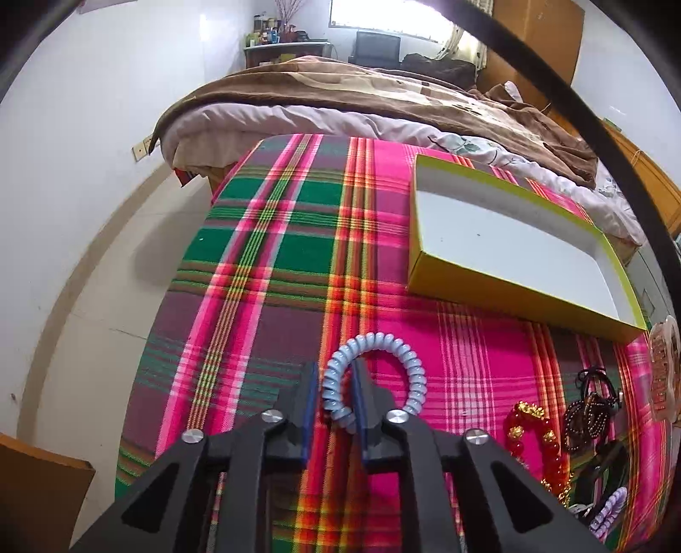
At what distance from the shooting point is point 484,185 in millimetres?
221

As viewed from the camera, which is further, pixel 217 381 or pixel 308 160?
pixel 308 160

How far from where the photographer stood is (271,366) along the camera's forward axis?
129 millimetres

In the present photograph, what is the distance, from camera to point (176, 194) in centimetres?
105.8

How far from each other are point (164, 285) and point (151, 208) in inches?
22.35

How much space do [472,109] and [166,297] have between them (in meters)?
1.287

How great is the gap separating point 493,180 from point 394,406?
0.819ft

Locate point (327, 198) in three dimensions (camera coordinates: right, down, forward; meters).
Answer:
(-0.009, -0.085, 0.214)

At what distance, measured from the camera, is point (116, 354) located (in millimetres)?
599

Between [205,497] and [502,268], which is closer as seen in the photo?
[205,497]

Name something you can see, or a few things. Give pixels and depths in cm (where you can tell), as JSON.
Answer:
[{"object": "lilac spiral tie", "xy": [609, 515]}, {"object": "pale blue spiral hair tie", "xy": [377, 370]}, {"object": "box", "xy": [511, 294], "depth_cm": 13.7}]

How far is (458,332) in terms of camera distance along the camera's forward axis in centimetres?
14.7

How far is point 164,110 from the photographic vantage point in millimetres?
936

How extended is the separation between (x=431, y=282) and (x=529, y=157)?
0.813 metres

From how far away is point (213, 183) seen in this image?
0.617 metres

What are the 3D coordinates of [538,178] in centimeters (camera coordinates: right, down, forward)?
(53.7, -31.9, 49.1)

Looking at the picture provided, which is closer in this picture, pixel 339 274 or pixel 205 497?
pixel 205 497

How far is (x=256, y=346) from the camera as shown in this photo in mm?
134
